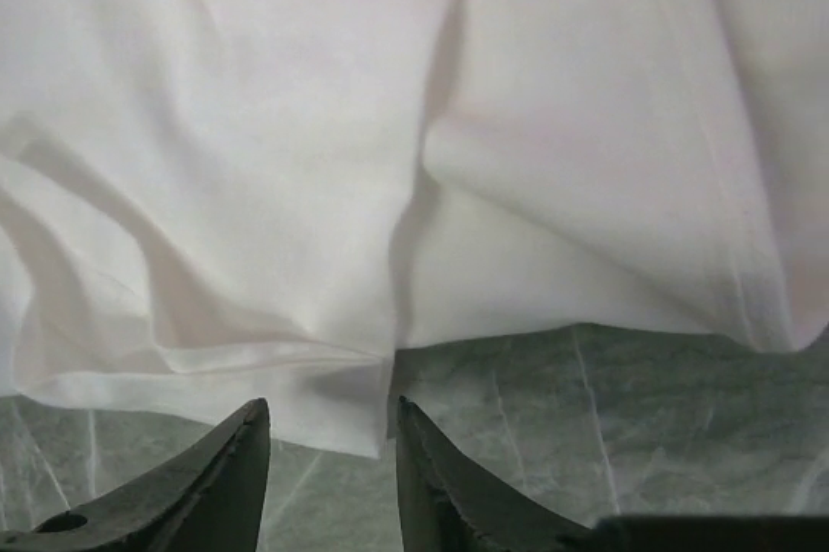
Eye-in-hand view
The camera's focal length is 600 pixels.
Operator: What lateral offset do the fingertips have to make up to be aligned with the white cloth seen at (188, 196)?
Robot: left 3.9 cm
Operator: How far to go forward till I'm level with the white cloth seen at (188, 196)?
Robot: around 5.1 cm
